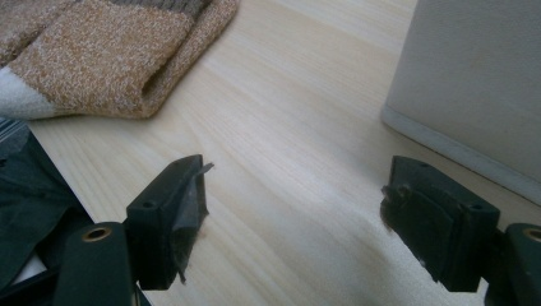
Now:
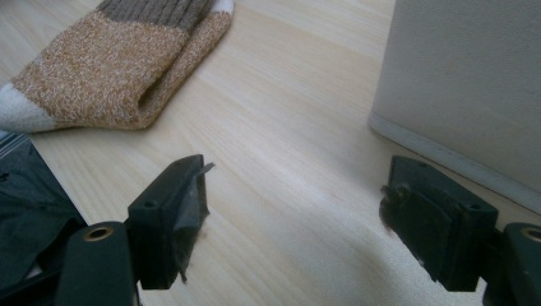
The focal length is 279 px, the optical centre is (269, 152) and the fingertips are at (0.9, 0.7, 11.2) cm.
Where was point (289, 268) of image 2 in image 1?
[298, 264]
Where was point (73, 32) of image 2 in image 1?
[73, 15]
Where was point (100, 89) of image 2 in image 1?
[102, 76]
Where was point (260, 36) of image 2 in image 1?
[268, 23]
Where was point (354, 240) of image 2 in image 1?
[365, 237]
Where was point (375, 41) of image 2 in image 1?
[388, 31]
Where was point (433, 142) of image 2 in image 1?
[449, 138]
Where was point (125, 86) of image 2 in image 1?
[128, 72]
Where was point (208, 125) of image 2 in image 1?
[214, 115]
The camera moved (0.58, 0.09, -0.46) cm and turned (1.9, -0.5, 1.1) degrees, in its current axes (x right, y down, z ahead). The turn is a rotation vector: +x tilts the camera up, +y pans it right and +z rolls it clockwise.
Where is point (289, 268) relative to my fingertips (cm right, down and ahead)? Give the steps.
Match in image 1: (298, 264)
Lens distortion: small
Corrected for the turn = (298, 264) rotated by (-1.9, 0.5, -1.1) degrees = (303, 274)
Shift in x = 303 - 289 = 14 px
Pixels from centre = 303 - 269 = 34 px
Depth = (focal length * move right - pixels from centre * move ahead) / shift = (279 * 0.58 - 34 * (-0.46)) / 14 = (161.82 - (-15.64)) / 14 = 177.46 / 14 = 12.7 cm
Right of the camera = (x - centre x) * depth / focal length = (289 - 269) * 12.7 / 279 = 0.9 cm
Down from the camera = (y - centre y) * depth / focal length = (268 - 152) * 12.7 / 279 = 5.3 cm
Offset = (right, down, depth) - fingertips = (0.9, 5.3, 12.7) - (0.9, 0.7, 11.2) = (0.0, 4.6, 1.5) cm
Would closing now pinch that exact spot? no
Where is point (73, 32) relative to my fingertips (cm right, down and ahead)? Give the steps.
Match in image 1: (73, 15)
Lens distortion: small
Corrected for the turn = (73, 15) rotated by (-1.9, 0.5, -1.1) degrees = (77, 31)
Shift in x = 77 - 73 = 4 px, too small to triangulate
Estimated depth ~ 20.1 cm
Right of the camera ~ -14.4 cm
Down from the camera ~ -8.8 cm
Offset = (right, down, depth) - fingertips = (-14.4, -8.8, 20.1) - (0.9, 0.7, 11.2) = (-15.3, -9.5, 8.9) cm
Would closing now pinch that exact spot? no
